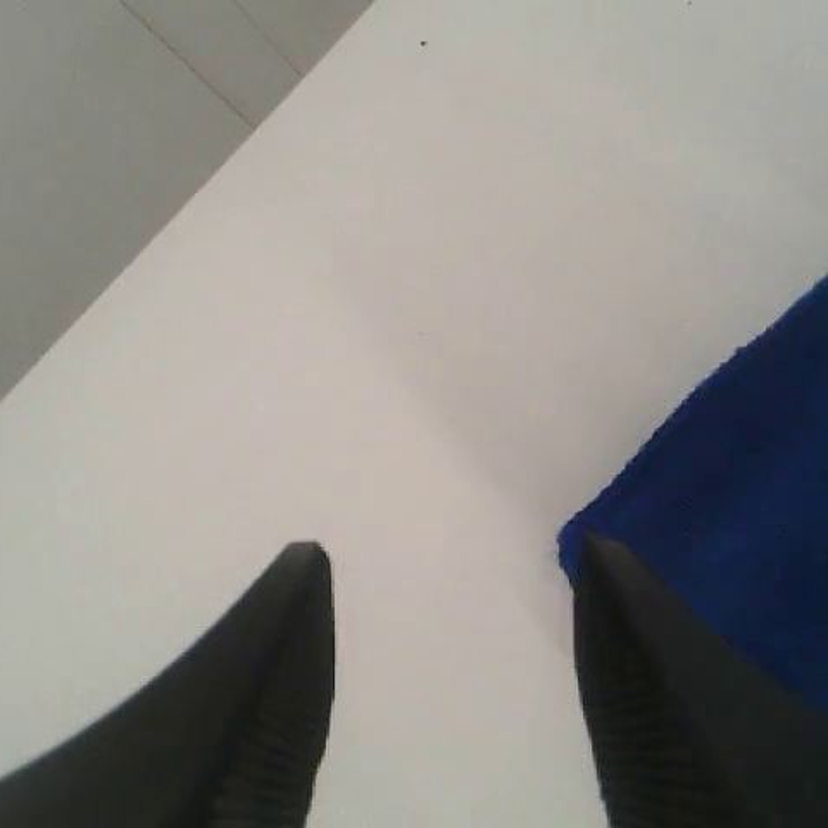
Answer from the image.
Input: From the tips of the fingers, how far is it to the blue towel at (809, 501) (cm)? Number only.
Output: 9.6
